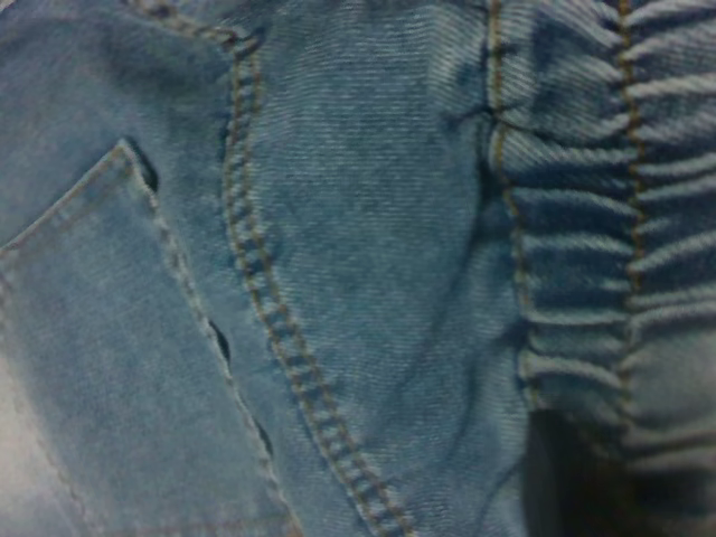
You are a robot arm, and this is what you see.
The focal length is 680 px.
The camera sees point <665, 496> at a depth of 0.116 m.
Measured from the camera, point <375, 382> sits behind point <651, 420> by 0.030 m.
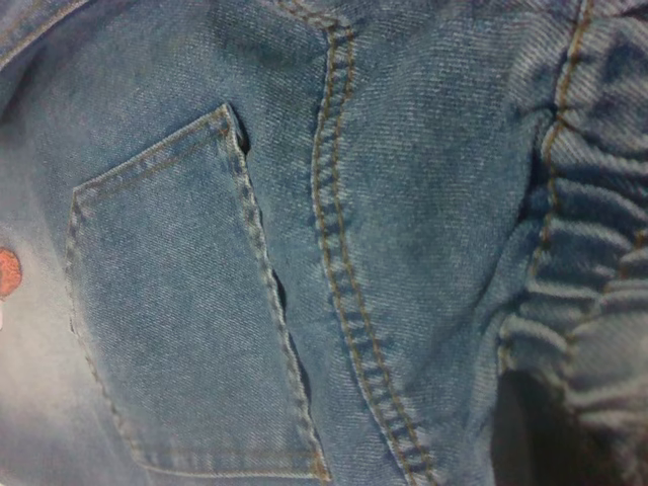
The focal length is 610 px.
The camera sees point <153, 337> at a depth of 0.240 m.
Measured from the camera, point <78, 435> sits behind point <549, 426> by 0.198 m.
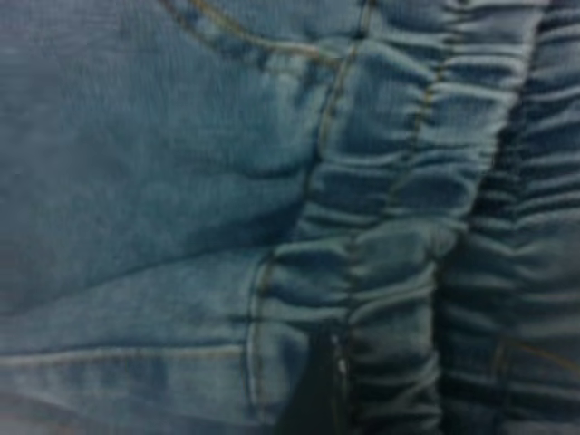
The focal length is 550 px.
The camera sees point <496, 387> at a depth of 0.098 m.
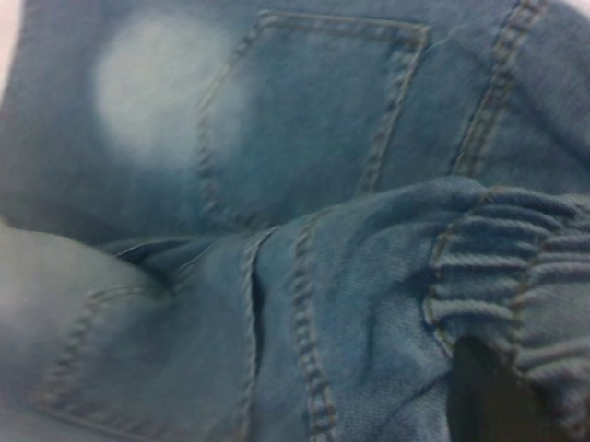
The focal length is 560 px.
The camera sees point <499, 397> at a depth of 0.096 m.
